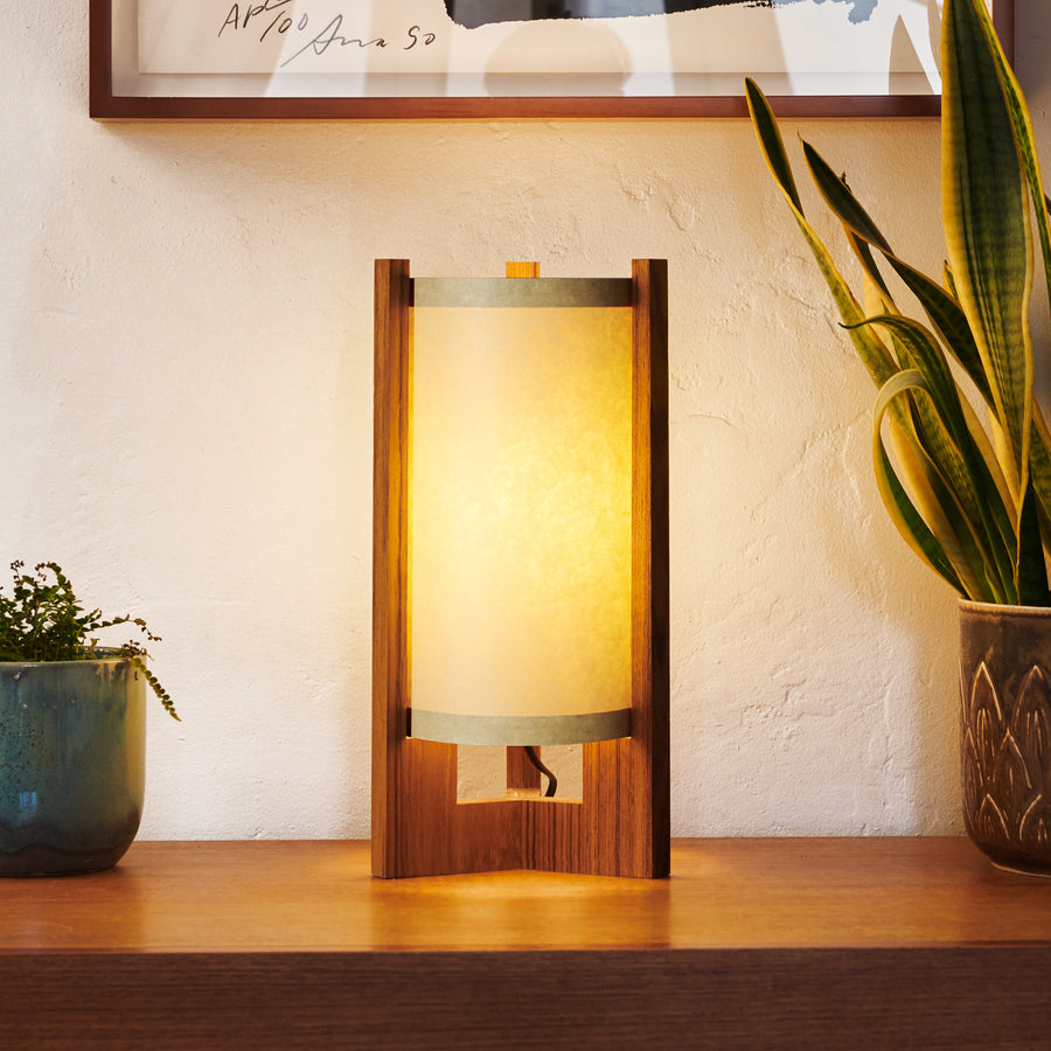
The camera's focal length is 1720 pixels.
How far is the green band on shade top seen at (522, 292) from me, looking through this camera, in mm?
1050 millimetres.
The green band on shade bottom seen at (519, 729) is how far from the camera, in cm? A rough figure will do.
104 centimetres.
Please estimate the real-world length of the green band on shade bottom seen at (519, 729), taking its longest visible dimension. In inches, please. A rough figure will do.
5 inches.
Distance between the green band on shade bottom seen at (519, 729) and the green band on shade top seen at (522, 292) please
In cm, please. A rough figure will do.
27 centimetres.
